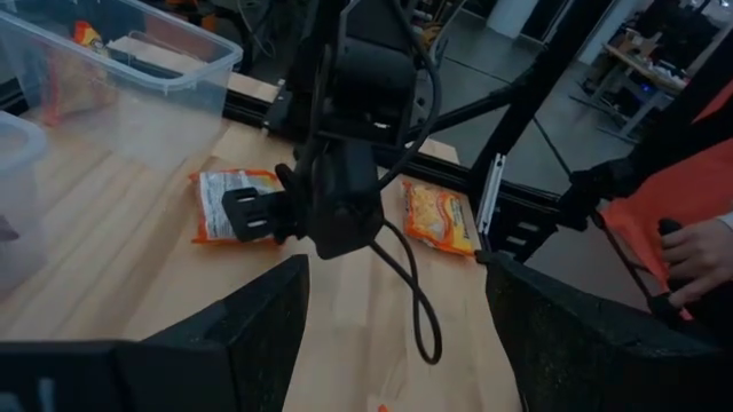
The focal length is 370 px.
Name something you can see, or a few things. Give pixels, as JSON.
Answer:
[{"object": "packet", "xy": [223, 206]}]

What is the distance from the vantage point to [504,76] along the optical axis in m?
4.678

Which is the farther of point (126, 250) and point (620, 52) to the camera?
point (620, 52)

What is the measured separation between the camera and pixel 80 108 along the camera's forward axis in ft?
1.590

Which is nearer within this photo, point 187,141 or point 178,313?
point 178,313

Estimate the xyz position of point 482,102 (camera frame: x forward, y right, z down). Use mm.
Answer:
(653, 201, -190)

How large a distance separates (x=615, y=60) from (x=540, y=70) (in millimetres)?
5886

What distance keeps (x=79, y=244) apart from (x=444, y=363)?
0.441 metres

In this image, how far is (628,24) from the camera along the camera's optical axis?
197.77 inches

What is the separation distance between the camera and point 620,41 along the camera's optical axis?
5.021 metres

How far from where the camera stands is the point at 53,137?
0.501 metres

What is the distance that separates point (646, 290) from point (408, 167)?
2.564 meters

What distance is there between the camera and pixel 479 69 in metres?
4.691

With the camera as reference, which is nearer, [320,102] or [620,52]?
[320,102]

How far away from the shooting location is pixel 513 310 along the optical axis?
0.292 ft

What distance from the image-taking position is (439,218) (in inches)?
24.10

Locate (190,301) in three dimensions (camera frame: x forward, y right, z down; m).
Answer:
(0.400, -0.193, 0.099)

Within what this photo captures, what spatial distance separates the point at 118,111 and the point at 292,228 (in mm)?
281
